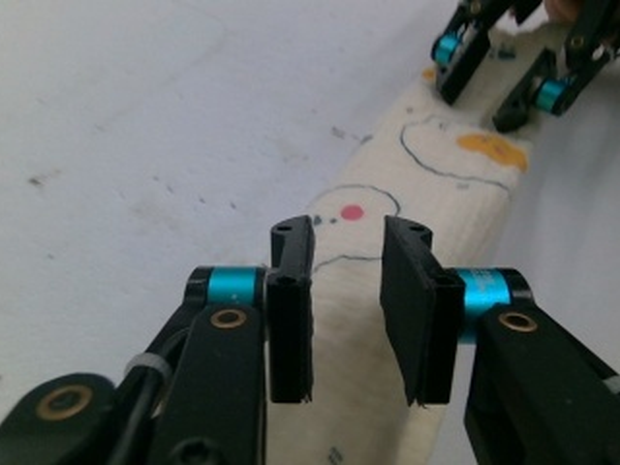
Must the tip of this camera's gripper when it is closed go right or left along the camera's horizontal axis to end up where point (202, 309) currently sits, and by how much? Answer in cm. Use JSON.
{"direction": "left", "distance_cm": 2.9}

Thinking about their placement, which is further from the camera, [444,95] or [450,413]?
[444,95]

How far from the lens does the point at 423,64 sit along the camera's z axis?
0.28 m

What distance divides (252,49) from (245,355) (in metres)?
0.25

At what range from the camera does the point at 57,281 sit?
0.16 metres

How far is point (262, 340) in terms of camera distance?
0.217 ft

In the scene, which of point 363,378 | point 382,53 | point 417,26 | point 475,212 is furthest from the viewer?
point 417,26

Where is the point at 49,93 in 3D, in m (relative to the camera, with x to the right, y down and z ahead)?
(-0.139, -0.074, 0.221)

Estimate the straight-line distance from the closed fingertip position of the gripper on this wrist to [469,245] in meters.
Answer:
0.07

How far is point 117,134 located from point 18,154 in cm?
4.4

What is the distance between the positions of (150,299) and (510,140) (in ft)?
0.60

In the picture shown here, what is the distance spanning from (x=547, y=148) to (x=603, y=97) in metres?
0.08

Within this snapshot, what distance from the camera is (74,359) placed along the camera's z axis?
14.2 cm

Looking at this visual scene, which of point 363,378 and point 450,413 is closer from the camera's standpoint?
point 363,378

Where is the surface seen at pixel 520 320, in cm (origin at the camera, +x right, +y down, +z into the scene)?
(3.5, 1.5, 7.0)

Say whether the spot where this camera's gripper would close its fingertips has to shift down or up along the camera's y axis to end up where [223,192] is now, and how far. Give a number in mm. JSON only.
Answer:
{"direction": "up", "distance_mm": 26}

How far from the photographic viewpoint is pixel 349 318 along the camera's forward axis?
0.372ft

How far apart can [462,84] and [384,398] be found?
187 millimetres

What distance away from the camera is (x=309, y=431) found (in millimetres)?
94

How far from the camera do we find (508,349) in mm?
62

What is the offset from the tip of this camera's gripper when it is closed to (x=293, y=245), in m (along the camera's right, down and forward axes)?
(-0.012, -0.005, -0.029)

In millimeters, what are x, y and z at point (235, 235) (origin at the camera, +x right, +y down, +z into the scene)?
(-32, 1, 180)

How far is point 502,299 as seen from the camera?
77mm

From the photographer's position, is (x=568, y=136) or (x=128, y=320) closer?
(x=128, y=320)

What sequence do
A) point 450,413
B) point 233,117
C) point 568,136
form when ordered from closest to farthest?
point 450,413, point 233,117, point 568,136

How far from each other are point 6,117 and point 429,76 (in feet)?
0.75

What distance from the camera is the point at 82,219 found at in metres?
0.18
